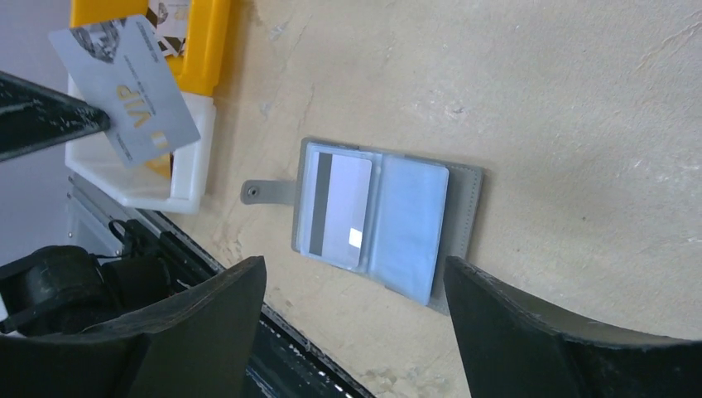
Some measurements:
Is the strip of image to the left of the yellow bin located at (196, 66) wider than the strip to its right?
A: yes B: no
B
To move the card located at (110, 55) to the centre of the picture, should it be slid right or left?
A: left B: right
B
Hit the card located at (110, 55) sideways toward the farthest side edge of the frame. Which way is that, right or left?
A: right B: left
A
